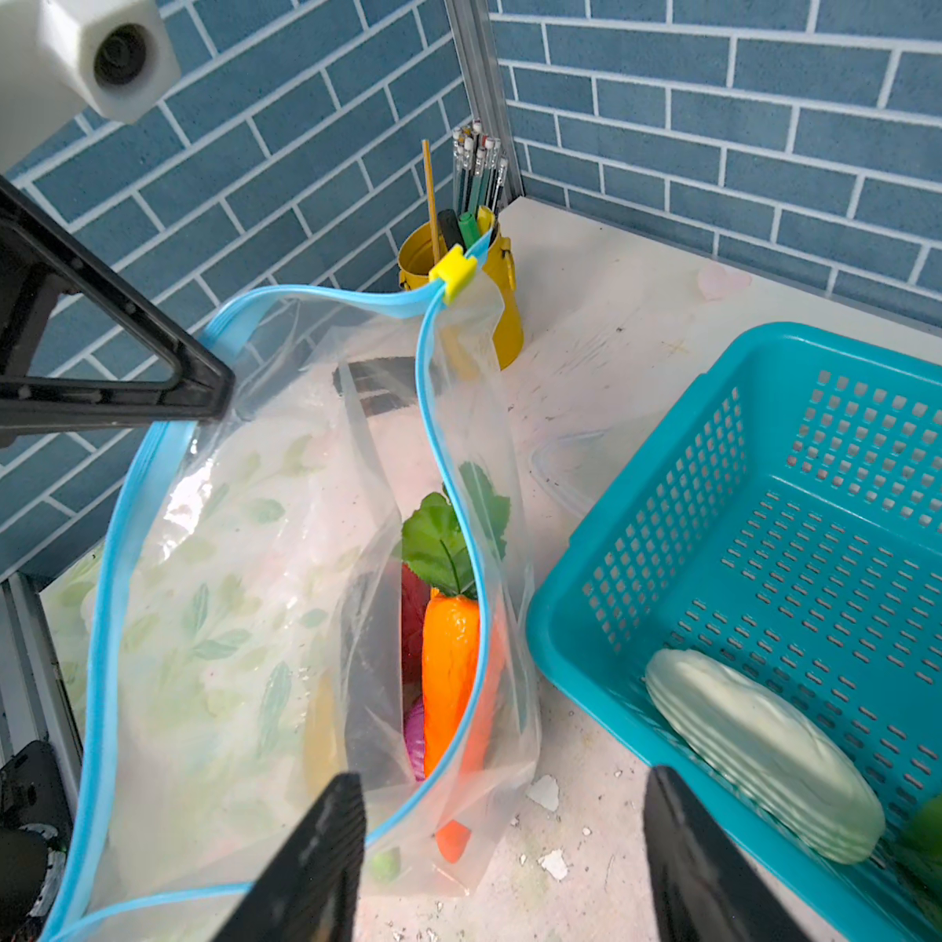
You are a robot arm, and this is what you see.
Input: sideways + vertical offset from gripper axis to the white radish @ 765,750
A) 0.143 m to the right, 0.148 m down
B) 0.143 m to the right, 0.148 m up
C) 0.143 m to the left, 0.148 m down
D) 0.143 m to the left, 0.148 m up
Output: A
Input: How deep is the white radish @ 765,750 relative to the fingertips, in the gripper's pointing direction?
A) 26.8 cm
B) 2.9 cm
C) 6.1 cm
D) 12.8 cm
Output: D
